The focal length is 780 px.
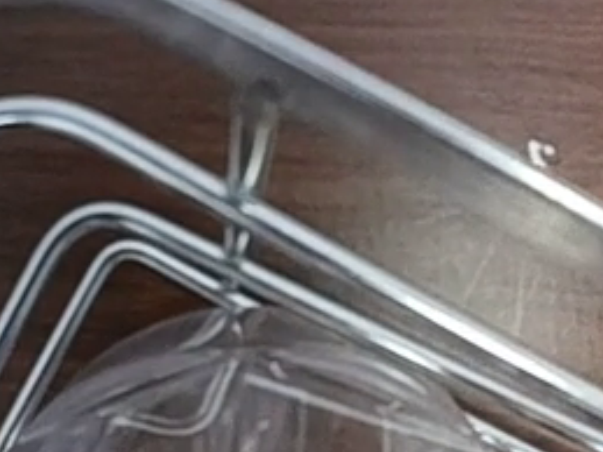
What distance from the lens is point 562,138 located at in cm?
16.2

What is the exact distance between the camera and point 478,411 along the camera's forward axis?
0.156 metres

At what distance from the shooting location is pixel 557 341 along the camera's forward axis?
0.158m

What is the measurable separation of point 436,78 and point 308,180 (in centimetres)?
3.5

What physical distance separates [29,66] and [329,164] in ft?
0.223

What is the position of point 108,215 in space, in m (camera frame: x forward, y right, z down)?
(0.158, -0.040, -0.002)

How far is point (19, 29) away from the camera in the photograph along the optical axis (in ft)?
0.527

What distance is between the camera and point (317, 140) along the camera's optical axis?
0.160 meters

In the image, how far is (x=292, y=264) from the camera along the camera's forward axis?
157 millimetres

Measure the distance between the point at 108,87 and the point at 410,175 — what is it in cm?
6.6

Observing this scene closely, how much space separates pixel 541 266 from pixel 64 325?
0.099 meters

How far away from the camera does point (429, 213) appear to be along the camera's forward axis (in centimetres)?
15.9

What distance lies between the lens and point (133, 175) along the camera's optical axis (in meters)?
0.159

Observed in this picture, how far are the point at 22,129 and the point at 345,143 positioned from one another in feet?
0.225

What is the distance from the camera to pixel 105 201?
0.519ft

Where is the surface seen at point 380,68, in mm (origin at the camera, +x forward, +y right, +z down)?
(163, 17, -33)

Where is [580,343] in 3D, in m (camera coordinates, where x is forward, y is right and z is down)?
(0.158, 0.059, 0.025)
